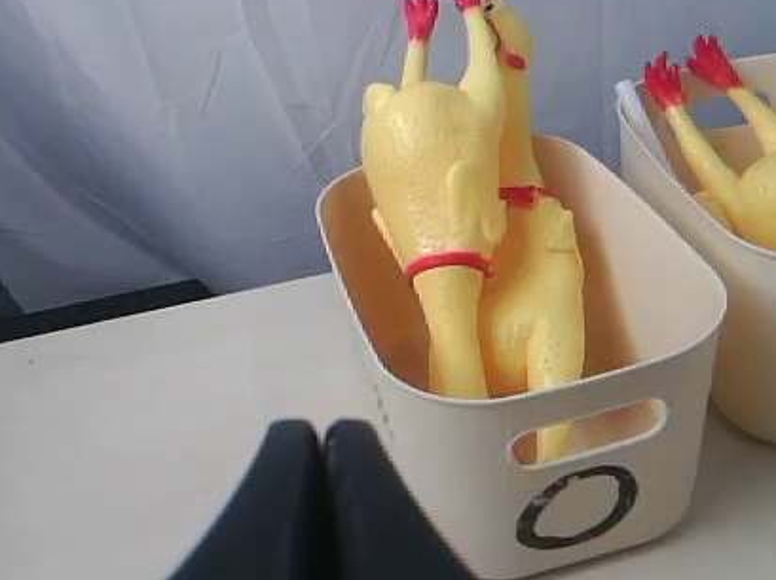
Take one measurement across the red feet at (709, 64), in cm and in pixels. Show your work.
Actual size: about 4.0 cm
Edge pixels: (696, 40), (724, 90)
Size in the image = sqrt((724 - 696)^2 + (90 - 40)^2) = 57 px
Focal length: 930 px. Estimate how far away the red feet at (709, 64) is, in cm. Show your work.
Depth = focal length * actual size / size in the image = 930 * 4.0 / 57 = 65.3 cm
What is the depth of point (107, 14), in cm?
80.8
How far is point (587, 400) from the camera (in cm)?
42.5
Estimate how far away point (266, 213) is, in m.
0.938
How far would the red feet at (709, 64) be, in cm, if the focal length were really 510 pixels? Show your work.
Depth = focal length * actual size / size in the image = 510 * 4.0 / 57 = 35.8 cm
